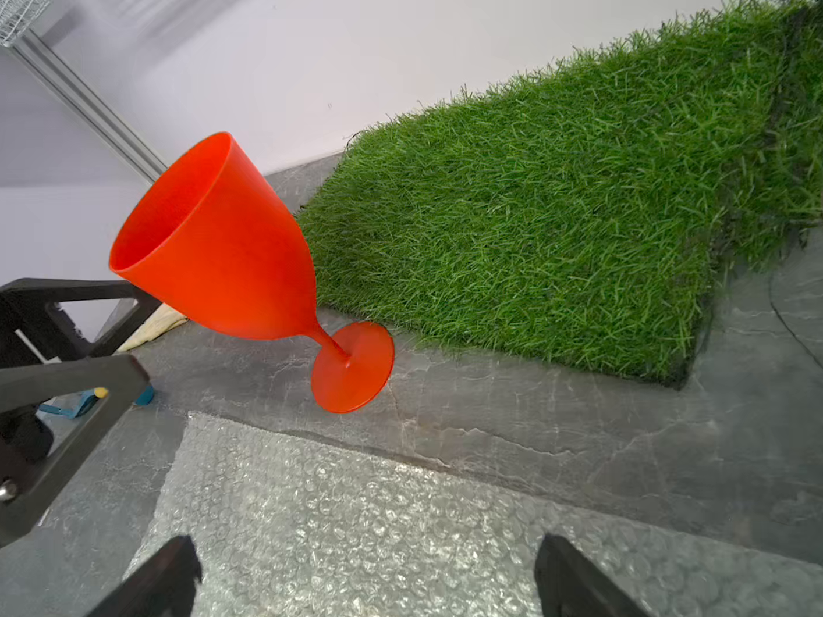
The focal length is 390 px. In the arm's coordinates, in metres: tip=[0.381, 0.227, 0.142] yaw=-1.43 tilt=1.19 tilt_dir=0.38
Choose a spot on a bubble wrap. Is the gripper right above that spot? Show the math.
Bubble wrap: at (369, 585)
Spot straight below the gripper: (501, 613)
Gap right in the picture ≈ -0.070 m
Gap up in the picture ≈ 0.015 m
Picture right, in the arm's axes = (cos(yaw), sin(yaw)) = (cos(-1.43), sin(-1.43)) = (0.140, -0.990)
Picture up, in the arm's axes = (-sin(yaw), cos(yaw)) = (0.990, 0.140)
Move = gap right × picture right + gap up × picture up = -0.070 × (0.140, -0.990) + 0.015 × (0.990, 0.140) = (0.005, 0.071) m
Goal = tip + move = (0.381, 0.227) + (0.005, 0.071) = (0.386, 0.298) m
Distance to move = √(0.005² + 0.071²) = 0.071 m
Lined up (within 0.02 m)? 0.071 ≥ 0.02, so no
